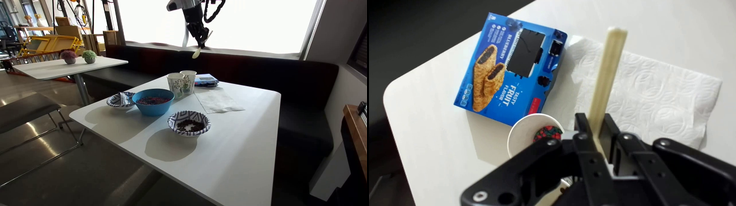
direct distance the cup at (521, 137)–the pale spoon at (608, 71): 24.3 centimeters.
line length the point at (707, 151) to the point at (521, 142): 31.2 centimeters.
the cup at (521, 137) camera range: 35.2 centimeters.
